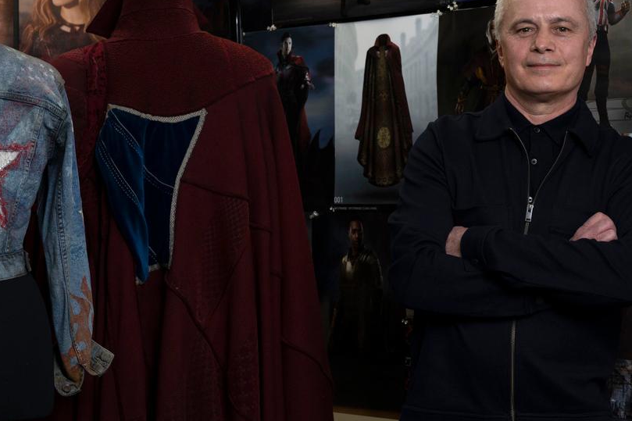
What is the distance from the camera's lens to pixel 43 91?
6.74 ft

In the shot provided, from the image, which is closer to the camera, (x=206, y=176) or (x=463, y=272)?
(x=463, y=272)

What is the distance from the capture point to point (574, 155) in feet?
6.64

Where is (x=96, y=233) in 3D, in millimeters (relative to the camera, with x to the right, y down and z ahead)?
(-489, 50, 2239)

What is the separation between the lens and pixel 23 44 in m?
3.44

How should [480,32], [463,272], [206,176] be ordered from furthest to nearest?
1. [480,32]
2. [206,176]
3. [463,272]

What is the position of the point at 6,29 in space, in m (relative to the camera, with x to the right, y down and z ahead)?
(-1.07, -0.63, 3.44)

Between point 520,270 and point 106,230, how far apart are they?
3.07 feet

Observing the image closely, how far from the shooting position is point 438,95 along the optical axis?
278cm

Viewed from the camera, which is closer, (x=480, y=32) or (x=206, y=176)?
(x=206, y=176)

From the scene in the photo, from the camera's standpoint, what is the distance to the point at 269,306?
2.28m

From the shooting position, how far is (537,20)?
2.05 m

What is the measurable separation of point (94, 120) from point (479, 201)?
2.86 ft

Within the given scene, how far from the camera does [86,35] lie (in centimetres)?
347

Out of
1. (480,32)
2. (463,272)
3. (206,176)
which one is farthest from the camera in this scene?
(480,32)

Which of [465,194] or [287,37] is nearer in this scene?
[465,194]

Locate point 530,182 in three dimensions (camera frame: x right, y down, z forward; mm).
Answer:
(442, -58, 2017)

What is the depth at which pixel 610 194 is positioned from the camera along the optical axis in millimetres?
1984

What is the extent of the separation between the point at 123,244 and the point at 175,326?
8.4 inches

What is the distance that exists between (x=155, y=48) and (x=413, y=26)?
0.85 m

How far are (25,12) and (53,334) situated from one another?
1.69 m

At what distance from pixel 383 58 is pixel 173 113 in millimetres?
856

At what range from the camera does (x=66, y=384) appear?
2118mm
